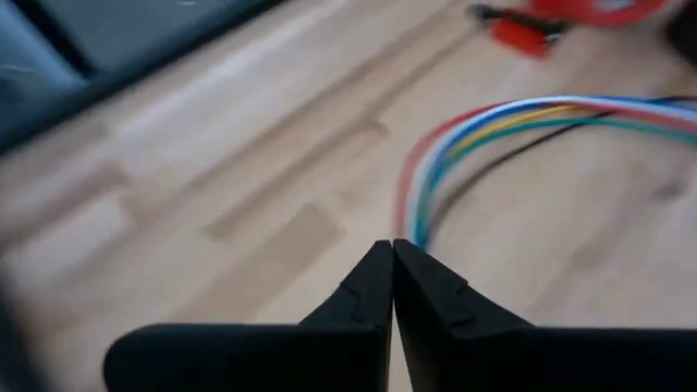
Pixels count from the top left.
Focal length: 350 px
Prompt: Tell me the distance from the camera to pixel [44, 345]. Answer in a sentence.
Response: Pixel [44, 345] sits about 25 cm away.

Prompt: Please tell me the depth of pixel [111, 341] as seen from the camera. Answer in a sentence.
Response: I'd estimate 26 cm.

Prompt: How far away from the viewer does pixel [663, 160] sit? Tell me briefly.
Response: Close to 33 cm.

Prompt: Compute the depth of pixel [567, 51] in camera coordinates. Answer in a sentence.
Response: Its depth is about 40 cm.

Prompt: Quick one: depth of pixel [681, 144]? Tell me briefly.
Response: Around 34 cm.

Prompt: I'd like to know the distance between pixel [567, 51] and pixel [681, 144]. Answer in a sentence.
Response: The distance is about 15 cm.

